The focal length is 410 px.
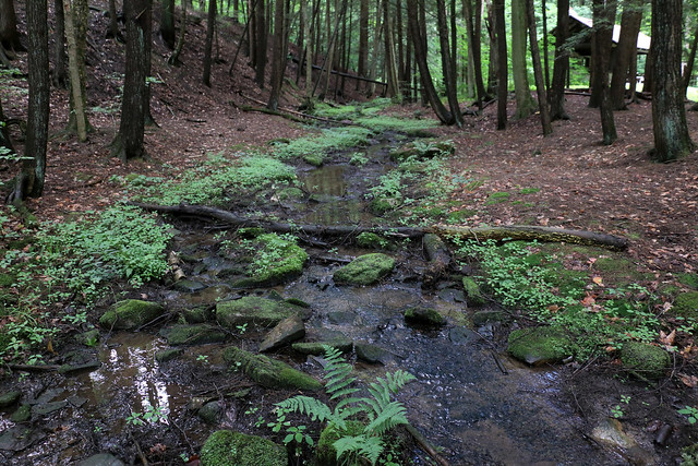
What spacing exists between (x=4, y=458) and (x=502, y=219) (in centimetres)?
719

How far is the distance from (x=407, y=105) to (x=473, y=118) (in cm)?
950

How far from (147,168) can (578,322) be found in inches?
396

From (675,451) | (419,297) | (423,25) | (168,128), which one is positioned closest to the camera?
(675,451)

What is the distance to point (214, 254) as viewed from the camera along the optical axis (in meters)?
7.05

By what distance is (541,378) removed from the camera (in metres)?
4.06

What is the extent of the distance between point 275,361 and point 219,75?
21652 mm

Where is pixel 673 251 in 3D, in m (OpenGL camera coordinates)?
(4.41, -0.25, -5.59)

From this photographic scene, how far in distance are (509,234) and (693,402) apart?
11.6 feet

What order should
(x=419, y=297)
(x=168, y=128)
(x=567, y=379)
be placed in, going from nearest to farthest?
1. (x=567, y=379)
2. (x=419, y=297)
3. (x=168, y=128)

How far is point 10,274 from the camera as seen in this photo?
5.10m

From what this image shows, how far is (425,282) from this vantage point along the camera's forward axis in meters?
6.00

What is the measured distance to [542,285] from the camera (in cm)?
546

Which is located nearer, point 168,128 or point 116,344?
point 116,344

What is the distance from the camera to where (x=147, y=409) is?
11.5 ft

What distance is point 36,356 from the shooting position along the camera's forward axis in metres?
4.03

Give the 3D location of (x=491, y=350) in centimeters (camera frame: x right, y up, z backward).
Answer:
(158, -130, -455)

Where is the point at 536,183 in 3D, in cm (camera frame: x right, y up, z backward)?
(413, 108, -907)

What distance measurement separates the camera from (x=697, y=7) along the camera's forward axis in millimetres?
13359

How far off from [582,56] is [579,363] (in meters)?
33.4

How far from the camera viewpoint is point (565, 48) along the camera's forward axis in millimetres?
11984

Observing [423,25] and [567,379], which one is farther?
[423,25]

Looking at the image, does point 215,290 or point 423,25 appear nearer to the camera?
point 215,290
